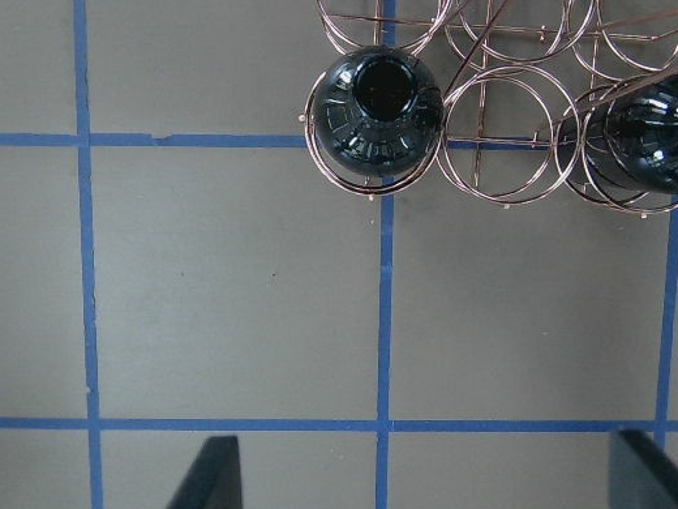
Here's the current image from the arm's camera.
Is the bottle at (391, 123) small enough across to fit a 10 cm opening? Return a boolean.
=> True
